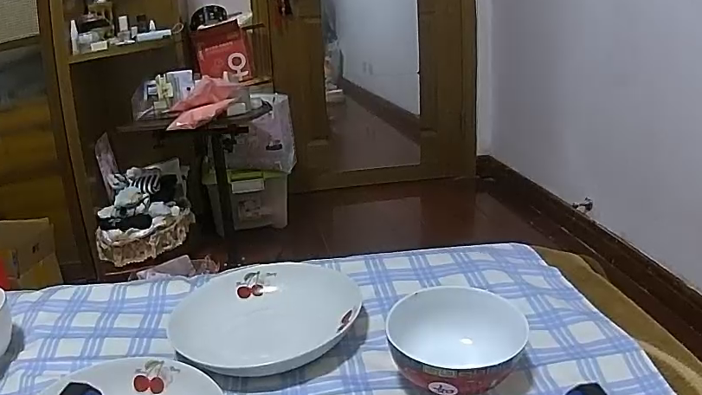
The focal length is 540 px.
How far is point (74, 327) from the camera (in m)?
0.514
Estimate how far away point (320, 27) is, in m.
1.977
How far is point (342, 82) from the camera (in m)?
2.119
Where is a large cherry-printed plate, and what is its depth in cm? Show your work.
Pixel: (266, 320)
Endpoints: (167, 333), (361, 308)
Size in pixels = sqrt((361 - 167)^2 + (333 - 308)^2) = 196 px
Real size: about 18.4 cm
Depth = focal length * real size / size in pixels = 540 * 18.4 / 196 = 50.7 cm
